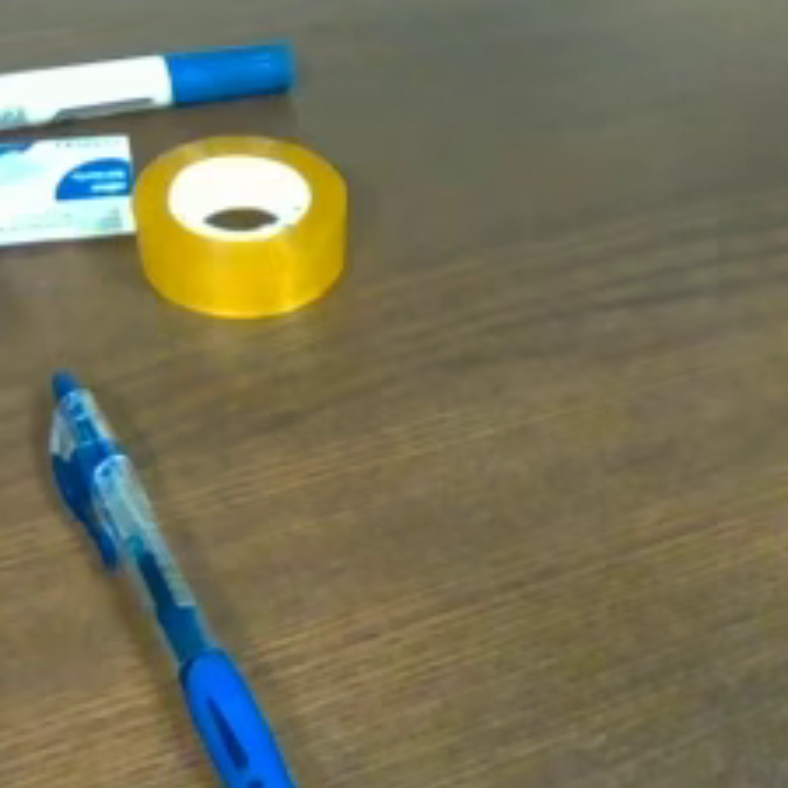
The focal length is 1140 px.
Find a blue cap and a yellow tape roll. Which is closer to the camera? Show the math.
Blue cap: pixel (250, 71), depth: about 35.0 cm
Yellow tape roll: pixel (239, 197), depth: about 30.9 cm
Compare the depths: 30.9 < 35.0
Closer to the camera: yellow tape roll
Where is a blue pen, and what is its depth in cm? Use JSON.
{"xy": [99, 492], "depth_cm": 25.0}
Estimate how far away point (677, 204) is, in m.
0.347
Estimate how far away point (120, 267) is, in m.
0.306
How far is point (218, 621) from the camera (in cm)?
24.3
